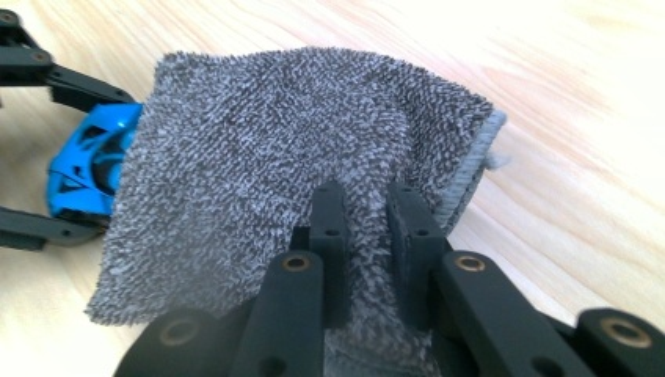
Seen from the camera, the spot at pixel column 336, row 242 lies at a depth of 7.0cm.
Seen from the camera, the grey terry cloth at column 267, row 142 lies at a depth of 11.5cm.
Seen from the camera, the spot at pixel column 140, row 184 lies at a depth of 11.0cm.
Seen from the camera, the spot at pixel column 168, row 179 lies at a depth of 11.1cm.
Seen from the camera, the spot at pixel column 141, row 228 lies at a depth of 10.4cm.
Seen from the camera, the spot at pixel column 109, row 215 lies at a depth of 15.3cm.
